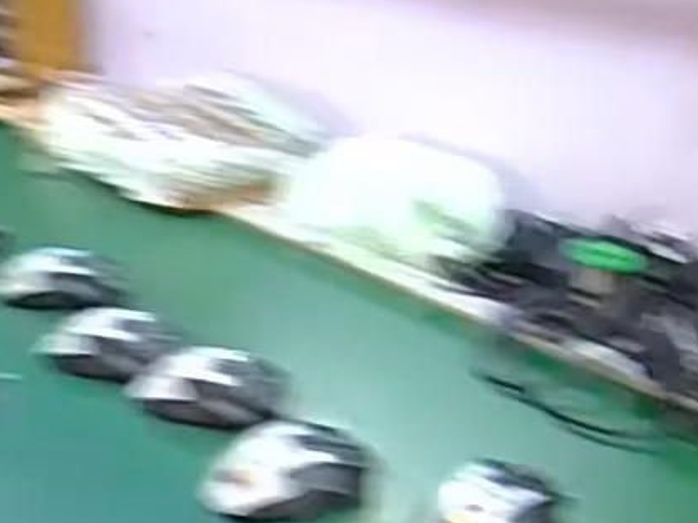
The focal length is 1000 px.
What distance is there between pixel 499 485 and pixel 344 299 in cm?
43.3

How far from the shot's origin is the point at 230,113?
1421mm

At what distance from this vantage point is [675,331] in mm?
869

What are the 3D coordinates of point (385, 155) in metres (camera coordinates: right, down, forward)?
(0.046, -0.134, 1.272)

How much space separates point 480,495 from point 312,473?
0.12m

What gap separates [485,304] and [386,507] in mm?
367

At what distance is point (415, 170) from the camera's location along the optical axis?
1228mm

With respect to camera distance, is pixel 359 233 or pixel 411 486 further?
pixel 359 233

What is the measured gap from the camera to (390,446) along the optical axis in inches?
31.36

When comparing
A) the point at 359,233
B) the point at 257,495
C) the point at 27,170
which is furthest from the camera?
the point at 27,170

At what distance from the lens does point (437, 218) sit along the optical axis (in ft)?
3.77

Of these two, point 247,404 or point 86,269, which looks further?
point 86,269

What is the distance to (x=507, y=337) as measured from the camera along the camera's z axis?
37.18 inches

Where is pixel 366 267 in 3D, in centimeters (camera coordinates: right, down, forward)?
(2.0, 0.7, 113.0)

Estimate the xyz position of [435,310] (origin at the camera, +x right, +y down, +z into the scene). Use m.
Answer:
(0.088, 0.050, 1.020)

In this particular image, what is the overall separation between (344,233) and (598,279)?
32.6 centimetres

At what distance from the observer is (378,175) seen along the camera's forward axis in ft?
4.04

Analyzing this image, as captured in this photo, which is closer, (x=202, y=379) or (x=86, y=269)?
(x=202, y=379)

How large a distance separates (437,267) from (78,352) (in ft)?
1.32

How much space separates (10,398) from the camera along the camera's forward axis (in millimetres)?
805

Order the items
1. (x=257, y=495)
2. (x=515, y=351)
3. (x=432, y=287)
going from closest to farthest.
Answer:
(x=257, y=495)
(x=515, y=351)
(x=432, y=287)

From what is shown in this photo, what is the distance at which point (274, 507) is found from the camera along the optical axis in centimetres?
68.1

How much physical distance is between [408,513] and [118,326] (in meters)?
0.35
